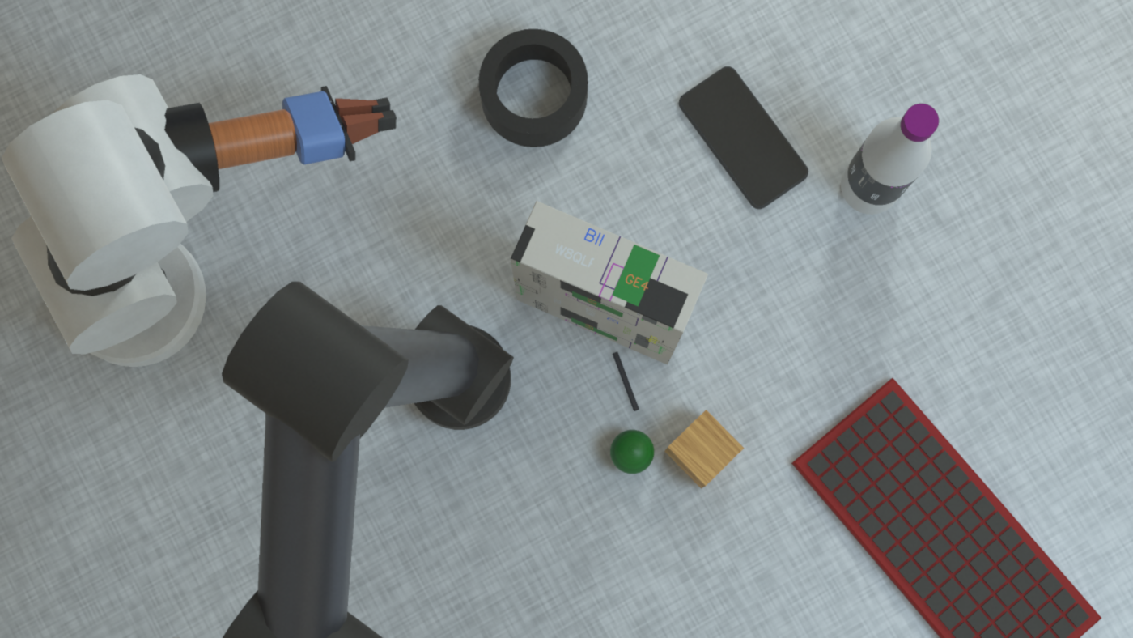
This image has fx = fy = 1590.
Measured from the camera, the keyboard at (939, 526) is 1.52m away.
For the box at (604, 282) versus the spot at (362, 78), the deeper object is the spot at (362, 78).
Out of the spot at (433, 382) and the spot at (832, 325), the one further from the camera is the spot at (832, 325).
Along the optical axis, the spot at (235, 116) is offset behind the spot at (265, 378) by 0.67m.
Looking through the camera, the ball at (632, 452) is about 1.51m away.
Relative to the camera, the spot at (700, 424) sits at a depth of 1.50m.
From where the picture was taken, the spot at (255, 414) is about 1.56m away.
